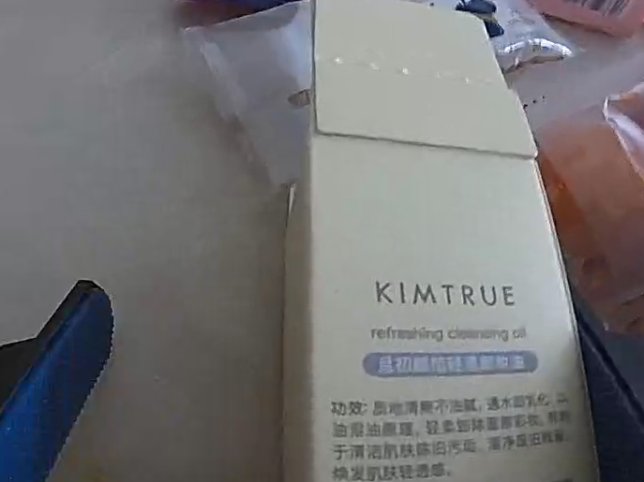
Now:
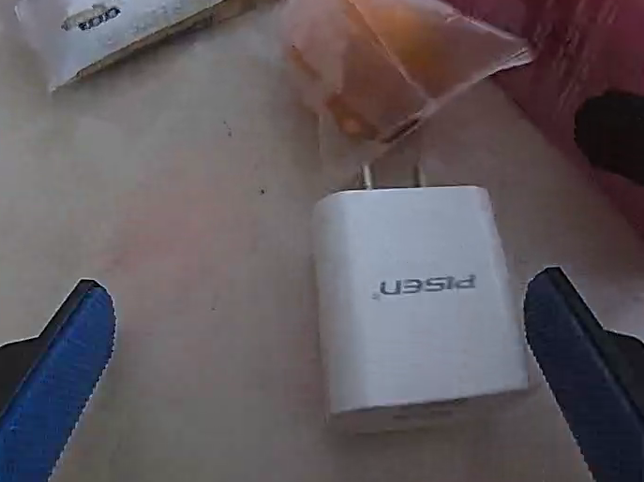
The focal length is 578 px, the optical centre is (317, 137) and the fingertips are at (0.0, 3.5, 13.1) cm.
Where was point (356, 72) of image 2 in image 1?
[626, 244]
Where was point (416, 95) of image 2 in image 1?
out of view
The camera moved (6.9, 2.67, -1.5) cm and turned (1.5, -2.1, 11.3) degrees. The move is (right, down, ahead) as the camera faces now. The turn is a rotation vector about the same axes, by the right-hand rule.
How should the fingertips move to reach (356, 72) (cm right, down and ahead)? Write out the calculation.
In image 1: (626, 244)
Lens distortion: too large to triangulate
Estimated depth ≈ 12.8 cm
Right of the camera = (x − centre x) × depth ÷ focal length = (356 − 317) × 12.8 ÷ 578 = 0.9 cm
Down from the camera = (y − centre y) × depth ÷ focal length = (72 − 137) × 12.8 ÷ 578 = -1.4 cm
From the fingertips = (right, down, depth) − fingertips = (0.9, -1.4, 12.8) − (0.0, 3.5, 13.1) = (0.9, -4.9, -0.3) cm
Would the fingertips close on that exact spot? no
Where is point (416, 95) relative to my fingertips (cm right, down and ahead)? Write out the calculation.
In image 1: out of view, so can't triangulate
Estimated depth ≈ 12.4 cm
Right of the camera = (x − centre x) × depth ÷ focal length = (416 − 317) × 12.4 ÷ 578 = 2.1 cm
Down from the camera = (y − centre y) × depth ÷ focal length = (95 − 137) × 12.4 ÷ 578 = -0.9 cm
From the fingertips = (right, down, depth) − fingertips = (2.1, -0.9, 12.4) − (0.0, 3.5, 13.1) = (2.1, -4.4, -0.7) cm
Would the fingertips close on that exact spot? no
